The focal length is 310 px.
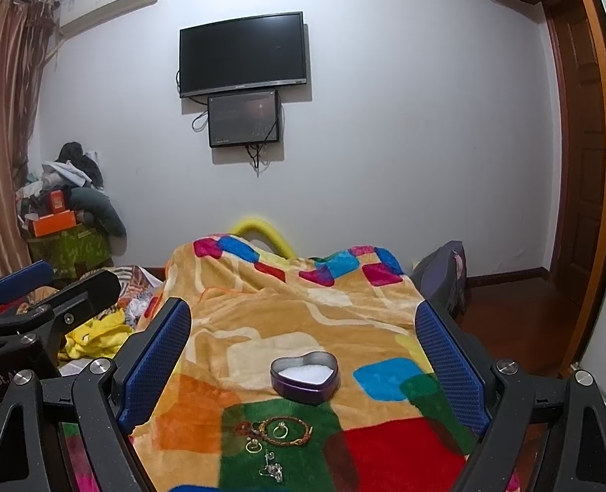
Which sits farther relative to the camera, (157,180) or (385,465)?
(157,180)

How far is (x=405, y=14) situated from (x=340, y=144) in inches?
36.37

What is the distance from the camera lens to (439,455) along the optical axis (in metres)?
0.266

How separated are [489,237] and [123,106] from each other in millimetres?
2503

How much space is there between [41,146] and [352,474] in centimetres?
264.9

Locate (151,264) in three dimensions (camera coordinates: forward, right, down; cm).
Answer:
(185.9, -99.9, 13.4)

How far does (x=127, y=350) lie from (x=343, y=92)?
1.691 meters

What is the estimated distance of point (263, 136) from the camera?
1.535 m

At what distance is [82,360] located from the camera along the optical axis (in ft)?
1.974

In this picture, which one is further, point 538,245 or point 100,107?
point 538,245

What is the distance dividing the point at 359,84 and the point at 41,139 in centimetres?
232.7

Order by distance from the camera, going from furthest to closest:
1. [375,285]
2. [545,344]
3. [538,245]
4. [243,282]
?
[538,245] > [545,344] > [375,285] > [243,282]

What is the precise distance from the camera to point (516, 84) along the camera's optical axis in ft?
4.657

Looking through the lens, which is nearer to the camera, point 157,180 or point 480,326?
point 480,326

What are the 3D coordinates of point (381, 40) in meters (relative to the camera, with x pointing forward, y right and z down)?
(1.406, 0.454, -1.144)

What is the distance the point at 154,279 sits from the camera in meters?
1.145

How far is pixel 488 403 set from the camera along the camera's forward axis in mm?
75

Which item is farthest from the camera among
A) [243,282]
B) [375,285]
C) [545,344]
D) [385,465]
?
[545,344]

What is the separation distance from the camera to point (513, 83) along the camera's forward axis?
141.9 cm

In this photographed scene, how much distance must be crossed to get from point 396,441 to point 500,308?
170.0 centimetres

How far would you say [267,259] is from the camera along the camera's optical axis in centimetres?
105.1

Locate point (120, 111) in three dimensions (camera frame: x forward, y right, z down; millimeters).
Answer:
(1562, -1162, -830)

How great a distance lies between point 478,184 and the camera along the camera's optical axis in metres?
1.639
